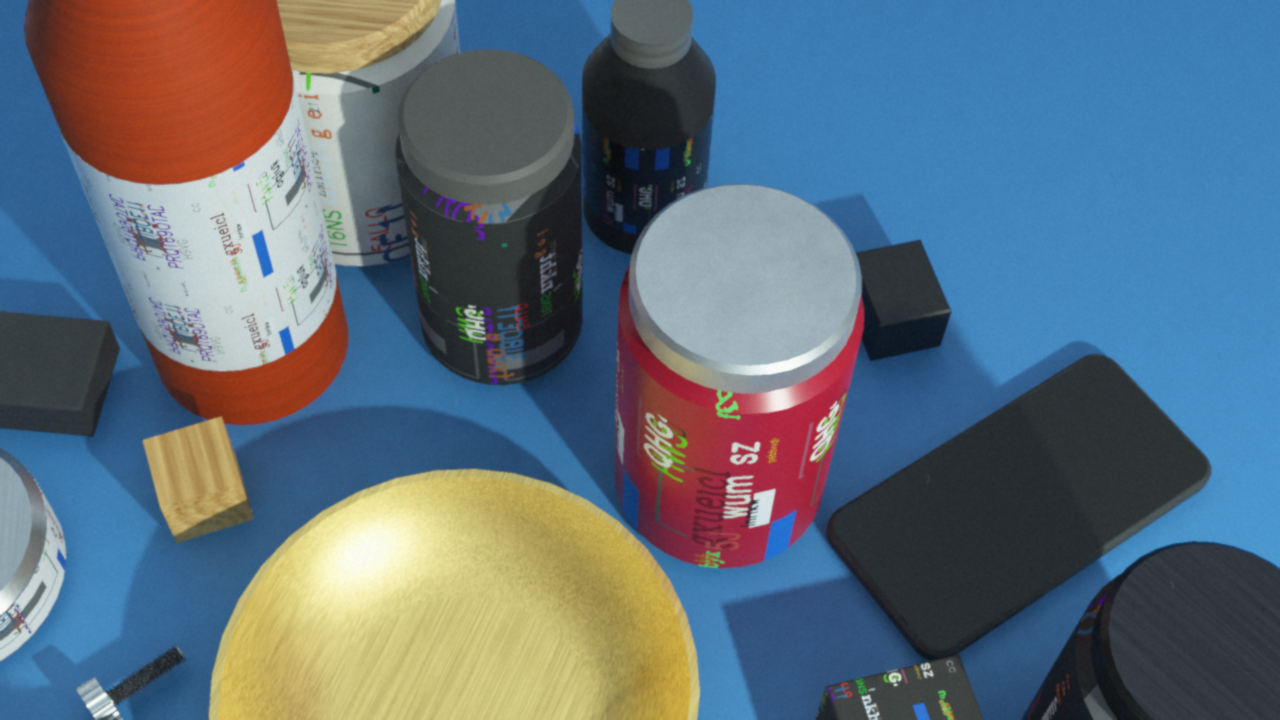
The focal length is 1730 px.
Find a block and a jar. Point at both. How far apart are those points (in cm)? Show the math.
Block: pixel (198, 479), depth ≈ 61.9 cm
Jar: pixel (493, 214), depth ≈ 58.1 cm
Difference in the image plane ≈ 14.3 cm
Depth difference = 61.9 - 58.1 = 3.8 cm
Straight-line distance = √(difference in the image plane² + depth difference²) = √(14.3² + 3.8²) = 14.8 cm
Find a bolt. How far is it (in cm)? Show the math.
Pixel: (109, 700)
Edges: (90, 710), (179, 650)
Apparent size = √((179 - 90)² + (710 - 650)²) = 107 px
True size ≈ 3.5 cm
Distance from the camera = focal length · true size / apparent size = 1730 · 3.5 / 107 = 56.6 cm
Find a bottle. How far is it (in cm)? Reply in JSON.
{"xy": [644, 118], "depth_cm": 64.2}
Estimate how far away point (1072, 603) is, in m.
0.63
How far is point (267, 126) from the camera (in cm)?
54.3
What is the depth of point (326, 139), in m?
0.63
